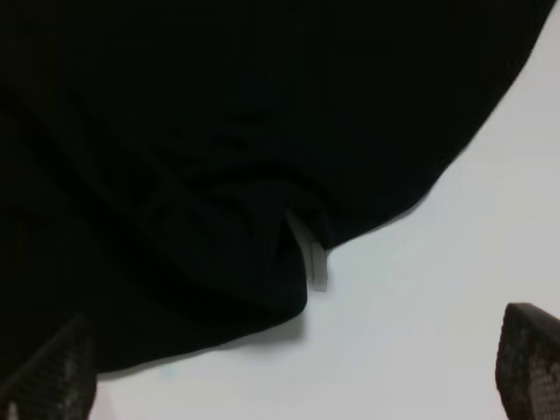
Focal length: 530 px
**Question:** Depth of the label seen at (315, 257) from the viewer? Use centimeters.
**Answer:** Roughly 31.7 cm.

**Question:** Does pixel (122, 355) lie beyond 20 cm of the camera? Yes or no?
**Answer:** Yes.

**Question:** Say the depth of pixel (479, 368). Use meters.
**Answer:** Roughly 0.332 m.

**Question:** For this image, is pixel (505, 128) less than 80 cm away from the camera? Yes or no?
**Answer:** Yes.

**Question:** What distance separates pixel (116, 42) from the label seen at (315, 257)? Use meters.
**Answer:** Roughly 0.168 m.

